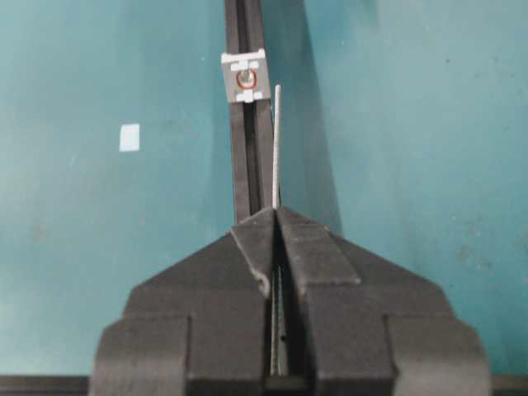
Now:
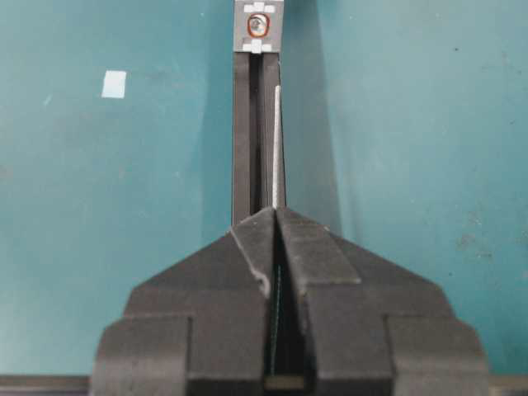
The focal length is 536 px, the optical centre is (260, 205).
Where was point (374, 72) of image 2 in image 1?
[368, 94]
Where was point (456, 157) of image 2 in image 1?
[452, 170]
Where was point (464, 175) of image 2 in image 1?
[461, 186]
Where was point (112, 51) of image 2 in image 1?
[125, 106]
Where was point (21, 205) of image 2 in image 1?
[59, 261]
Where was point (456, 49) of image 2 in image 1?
[447, 59]
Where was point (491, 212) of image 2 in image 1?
[488, 220]
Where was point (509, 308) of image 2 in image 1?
[510, 313]
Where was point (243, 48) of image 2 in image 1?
[237, 99]
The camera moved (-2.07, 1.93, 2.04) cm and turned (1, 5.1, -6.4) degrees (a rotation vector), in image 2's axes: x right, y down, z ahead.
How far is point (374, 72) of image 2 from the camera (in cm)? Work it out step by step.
Match in image 1: (368, 94)
Lens distortion: small
Corrected for the turn = (368, 94) rotated by (-1, -5.1, 6.4) degrees = (330, 115)
Shift in x = 330 − 374 = -44 px
Pixels from centre = 330 − 260 = 70 px
Depth = (focal length × move right − pixels from centre × move ahead) ÷ shift = (536 × (-2.07) − 70 × 2.04) ÷ (-44) = (-1109.52 − 142.8) ÷ (-44) = -1252.32 ÷ (-44) = 28.5 cm
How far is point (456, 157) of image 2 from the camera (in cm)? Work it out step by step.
Match in image 1: (452, 170)
Lens distortion: small
Corrected for the turn = (452, 170) rotated by (-1, -5.1, 6.4) degrees = (402, 199)
Shift in x = 402 − 456 = -54 px
Pixels from centre = 402 − 260 = 142 px
Depth = (focal length × move right − pixels from centre × move ahead) ÷ shift = (536 × (-2.07) − 142 × 2.04) ÷ (-54) = (-1109.52 − 289.68) ÷ (-54) = -1399.2 ÷ (-54) = 25.9 cm
